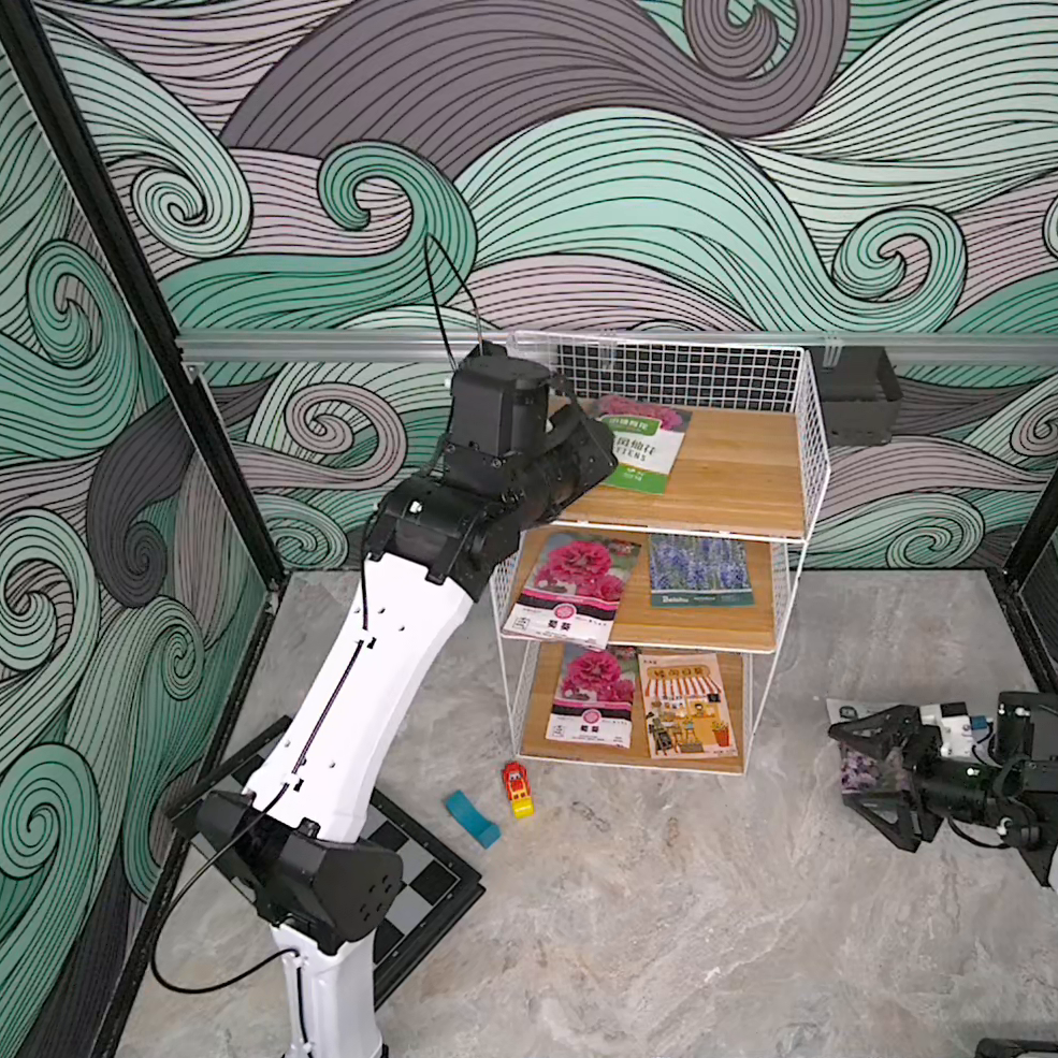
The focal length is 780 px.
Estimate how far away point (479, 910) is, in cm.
89.8
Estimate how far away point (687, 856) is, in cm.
93.7
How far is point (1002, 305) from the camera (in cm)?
95.3
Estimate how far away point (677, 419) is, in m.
0.806
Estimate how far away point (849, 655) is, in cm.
113.8
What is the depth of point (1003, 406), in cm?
105.9
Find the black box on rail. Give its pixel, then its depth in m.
(860, 394), 0.975 m
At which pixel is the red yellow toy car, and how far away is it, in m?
(516, 777), 0.978 m
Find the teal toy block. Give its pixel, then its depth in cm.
(455, 801), 97.7 cm
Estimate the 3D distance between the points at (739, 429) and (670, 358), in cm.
10.0
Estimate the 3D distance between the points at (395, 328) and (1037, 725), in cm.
84.0
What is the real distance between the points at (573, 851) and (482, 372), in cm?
60.1
